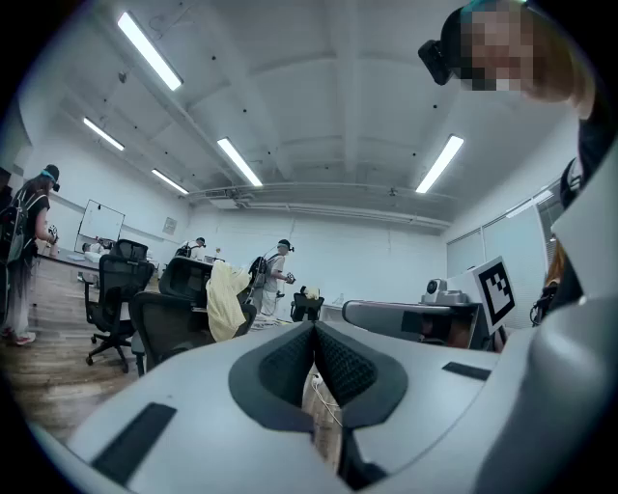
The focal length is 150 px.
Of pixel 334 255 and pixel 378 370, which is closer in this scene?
pixel 378 370

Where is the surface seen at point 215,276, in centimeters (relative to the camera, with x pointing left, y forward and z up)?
(30.8, 41.7, -9.0)

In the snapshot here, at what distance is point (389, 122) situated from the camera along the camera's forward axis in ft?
6.077

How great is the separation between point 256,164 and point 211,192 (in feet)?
5.792

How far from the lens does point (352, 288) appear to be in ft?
10.676

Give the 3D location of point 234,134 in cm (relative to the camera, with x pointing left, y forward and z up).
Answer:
(164.3, 242.1, 243.3)

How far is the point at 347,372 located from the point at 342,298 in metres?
3.313

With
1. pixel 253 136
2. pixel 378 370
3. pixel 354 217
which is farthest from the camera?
pixel 354 217

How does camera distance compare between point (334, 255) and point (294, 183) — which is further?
point (334, 255)

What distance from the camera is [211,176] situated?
3586 millimetres

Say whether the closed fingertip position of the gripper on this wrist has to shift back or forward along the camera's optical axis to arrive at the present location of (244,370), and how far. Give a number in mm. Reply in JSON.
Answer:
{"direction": "back", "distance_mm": 52}

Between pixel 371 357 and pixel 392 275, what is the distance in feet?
12.148

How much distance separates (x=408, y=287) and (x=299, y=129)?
165.19 inches

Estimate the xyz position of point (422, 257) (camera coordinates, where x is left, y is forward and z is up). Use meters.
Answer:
(-2.793, 3.155, -0.216)

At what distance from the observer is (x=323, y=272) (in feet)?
11.347

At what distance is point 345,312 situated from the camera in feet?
0.455

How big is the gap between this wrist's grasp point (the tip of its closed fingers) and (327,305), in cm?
292.9

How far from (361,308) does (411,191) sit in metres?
3.152

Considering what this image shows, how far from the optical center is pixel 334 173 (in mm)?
3462

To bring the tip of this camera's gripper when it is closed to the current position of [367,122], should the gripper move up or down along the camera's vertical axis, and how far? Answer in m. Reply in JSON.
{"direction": "up", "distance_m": 2.271}

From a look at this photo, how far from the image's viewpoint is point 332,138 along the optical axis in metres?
2.509

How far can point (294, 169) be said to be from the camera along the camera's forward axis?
3525 mm

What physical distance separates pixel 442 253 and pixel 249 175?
194.39 inches

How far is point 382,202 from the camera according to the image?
3443mm

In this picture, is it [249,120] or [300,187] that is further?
[300,187]

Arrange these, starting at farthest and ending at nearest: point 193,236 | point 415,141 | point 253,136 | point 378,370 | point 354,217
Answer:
point 193,236
point 354,217
point 253,136
point 415,141
point 378,370

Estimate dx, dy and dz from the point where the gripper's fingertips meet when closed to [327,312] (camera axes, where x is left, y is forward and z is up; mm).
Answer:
(-375, 3124, -1436)
